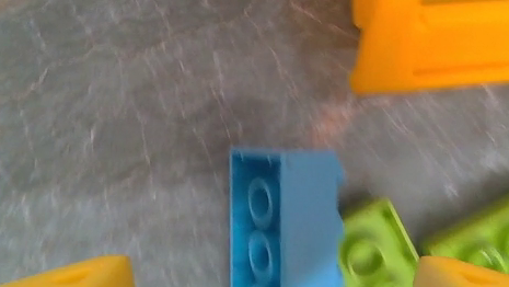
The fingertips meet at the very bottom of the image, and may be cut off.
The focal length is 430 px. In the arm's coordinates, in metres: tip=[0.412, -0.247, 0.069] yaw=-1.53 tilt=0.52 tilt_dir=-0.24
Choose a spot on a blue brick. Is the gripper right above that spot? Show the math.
Blue brick: at (278, 260)
Going straight down, the gripper lands at: (256, 240)
Gap right in the picture ≈ 0.006 m
Gap up in the picture ≈ -0.004 m
Picture right, in the arm's axes = (cos(yaw), sin(yaw)) = (cos(-1.53), sin(-1.53)) = (0.041, -0.999)
Picture up, in the arm's axes = (-sin(yaw), cos(yaw)) = (0.999, 0.041)
Move = gap right × picture right + gap up × picture up = 0.006 × (0.041, -0.999) + (-0.004) × (0.999, 0.041) = (-0.004, -0.006) m
New position = tip + move = (0.412, -0.247) + (-0.004, -0.006) = (0.408, -0.253) m
Distance to move = √((-0.004)² + (-0.006)²) = 0.007 m
Lined up (within 0.02 m)? 0.007 < 0.02, so yes
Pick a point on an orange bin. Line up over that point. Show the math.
Orange bin: at (492, 39)
Going straight down, the gripper lands at: (256, 240)
Gap right in the picture ≈ 0.063 m
Gap up in the picture ≈ 0.055 m
Picture right, in the arm's axes = (cos(yaw), sin(yaw)) = (cos(-1.53), sin(-1.53)) = (0.041, -0.999)
Picture up, in the arm's axes = (-sin(yaw), cos(yaw)) = (0.999, 0.041)
Move = gap right × picture right + gap up × picture up = 0.063 × (0.041, -0.999) + 0.055 × (0.999, 0.041) = (0.058, -0.061) m
New position = tip + move = (0.412, -0.247) + (0.058, -0.061) = (0.470, -0.308) m
Distance to move = √(0.058² + (-0.061)²) = 0.084 m
Lined up to begin with (within 0.02 m)? 0.084 ≥ 0.02, so no
